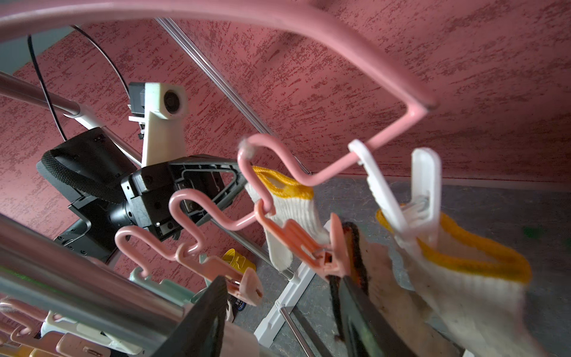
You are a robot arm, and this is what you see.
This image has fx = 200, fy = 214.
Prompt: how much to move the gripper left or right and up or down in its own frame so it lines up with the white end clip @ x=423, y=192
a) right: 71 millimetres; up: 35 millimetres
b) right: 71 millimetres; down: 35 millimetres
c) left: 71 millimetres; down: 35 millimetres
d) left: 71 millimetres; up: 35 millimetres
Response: a) right: 71 millimetres; up: 35 millimetres

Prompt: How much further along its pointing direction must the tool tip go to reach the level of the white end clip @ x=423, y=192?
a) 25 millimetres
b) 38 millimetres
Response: a) 25 millimetres

